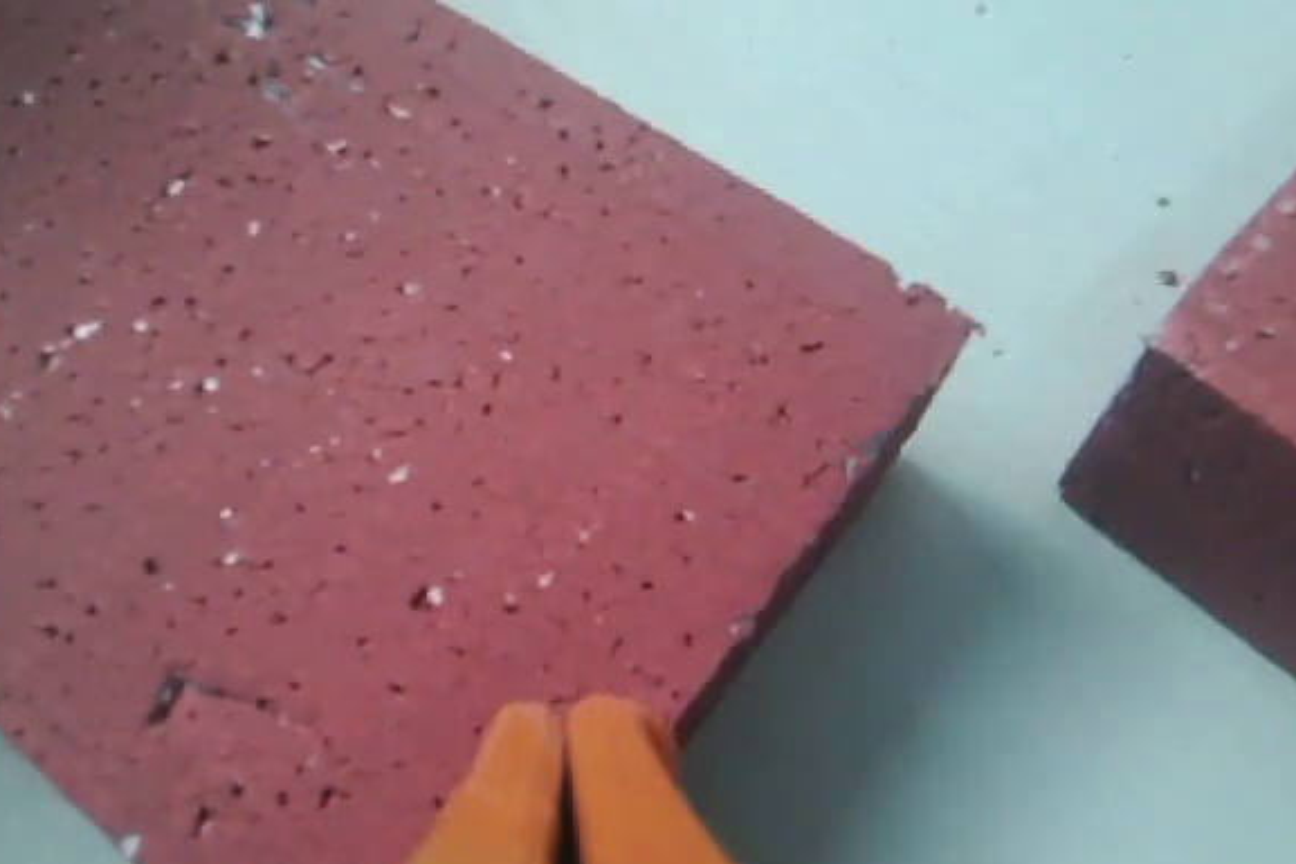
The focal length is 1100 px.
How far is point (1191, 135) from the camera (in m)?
0.187
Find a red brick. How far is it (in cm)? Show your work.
Pixel: (558, 398)
Edges: (51, 776), (502, 44)
Size in pixels = √((502 - 51)² + (776 - 44)²) = 860 px
True size ≈ 10.6 cm
Depth = focal length · true size / size in pixels = 1100 · 10.6 / 860 = 13.6 cm
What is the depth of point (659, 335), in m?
0.131
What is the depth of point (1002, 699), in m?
0.160
